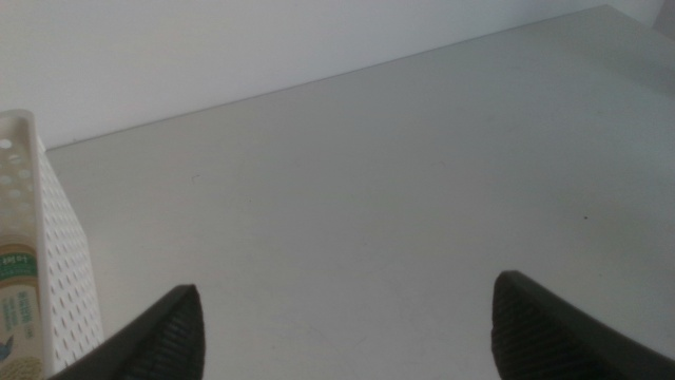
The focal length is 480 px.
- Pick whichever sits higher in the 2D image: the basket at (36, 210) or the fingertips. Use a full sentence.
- The basket at (36, 210) is higher in the 2D image.
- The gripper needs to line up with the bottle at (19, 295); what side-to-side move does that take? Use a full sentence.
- Laterally, the bottle at (19, 295) lies away from the gripper tips by 23.9 cm left.
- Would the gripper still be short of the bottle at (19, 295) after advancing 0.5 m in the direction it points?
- No.
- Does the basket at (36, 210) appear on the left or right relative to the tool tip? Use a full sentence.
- Aligning the TCP with the basket at (36, 210) requires a shift to the left.
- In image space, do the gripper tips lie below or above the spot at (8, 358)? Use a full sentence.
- In the camera image, the gripper tips are above the spot at (8, 358).
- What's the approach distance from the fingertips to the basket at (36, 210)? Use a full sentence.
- Along the tool axis, the basket at (36, 210) sits beyond the tool tip by 18.9 cm.
